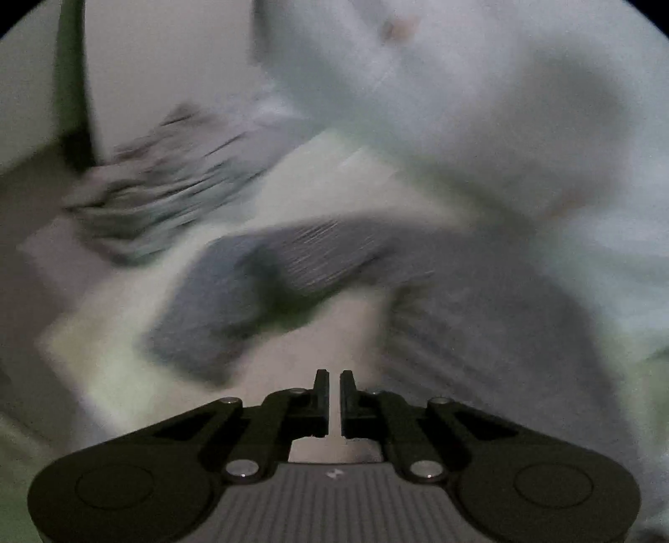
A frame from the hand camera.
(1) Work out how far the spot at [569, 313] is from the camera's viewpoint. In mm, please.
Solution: 452 mm
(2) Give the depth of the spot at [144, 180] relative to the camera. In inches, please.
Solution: 12.7 in
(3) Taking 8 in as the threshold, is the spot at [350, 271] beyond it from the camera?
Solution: yes
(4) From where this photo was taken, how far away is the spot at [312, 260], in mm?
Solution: 376 mm
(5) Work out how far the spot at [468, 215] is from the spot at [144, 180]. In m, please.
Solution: 0.580 m
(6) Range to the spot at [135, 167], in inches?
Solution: 13.8 in
